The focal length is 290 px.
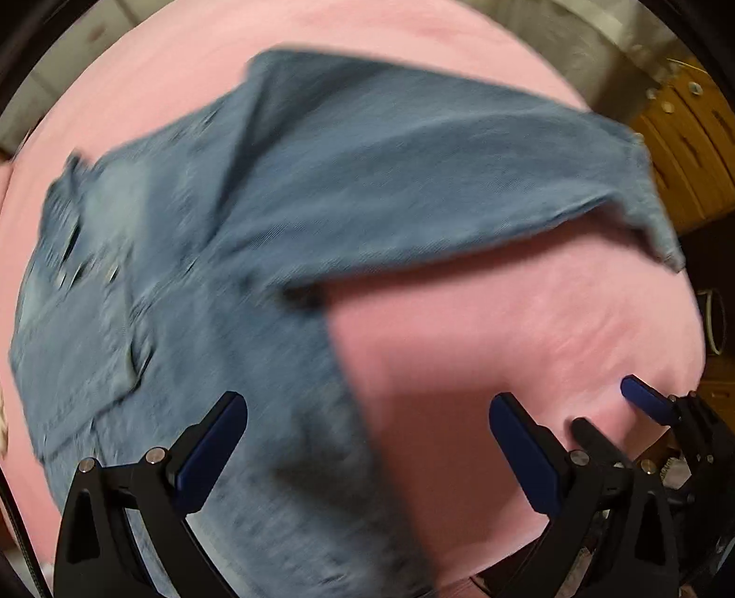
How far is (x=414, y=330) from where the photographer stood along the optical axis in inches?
6.94

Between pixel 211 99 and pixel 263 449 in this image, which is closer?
pixel 263 449

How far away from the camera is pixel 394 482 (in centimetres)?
15.5

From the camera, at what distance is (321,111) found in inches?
7.44

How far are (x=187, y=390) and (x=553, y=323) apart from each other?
10.47 inches

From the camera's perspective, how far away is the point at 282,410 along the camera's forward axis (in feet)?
0.556

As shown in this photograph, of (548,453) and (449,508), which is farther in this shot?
(449,508)

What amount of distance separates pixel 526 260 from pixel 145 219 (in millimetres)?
330

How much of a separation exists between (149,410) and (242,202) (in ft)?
0.626

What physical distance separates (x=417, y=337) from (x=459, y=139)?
138 millimetres

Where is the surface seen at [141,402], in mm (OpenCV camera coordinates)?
(-198, 88, 182)

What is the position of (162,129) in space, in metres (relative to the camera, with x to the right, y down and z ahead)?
(-0.246, -0.210, 0.236)

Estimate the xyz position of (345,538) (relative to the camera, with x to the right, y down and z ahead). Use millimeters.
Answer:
(-15, 162, 146)

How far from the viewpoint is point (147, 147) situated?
0.764 ft

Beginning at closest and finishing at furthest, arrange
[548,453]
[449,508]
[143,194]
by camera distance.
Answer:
[548,453], [449,508], [143,194]

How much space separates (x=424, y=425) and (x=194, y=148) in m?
0.303

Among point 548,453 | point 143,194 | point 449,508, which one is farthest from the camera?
point 143,194

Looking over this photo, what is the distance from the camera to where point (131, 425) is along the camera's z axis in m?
0.178

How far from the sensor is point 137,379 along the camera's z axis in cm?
18.6

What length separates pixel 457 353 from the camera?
0.559 feet

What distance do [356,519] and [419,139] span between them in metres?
0.260

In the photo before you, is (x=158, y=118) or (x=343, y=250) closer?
(x=343, y=250)

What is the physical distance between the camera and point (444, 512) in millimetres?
147
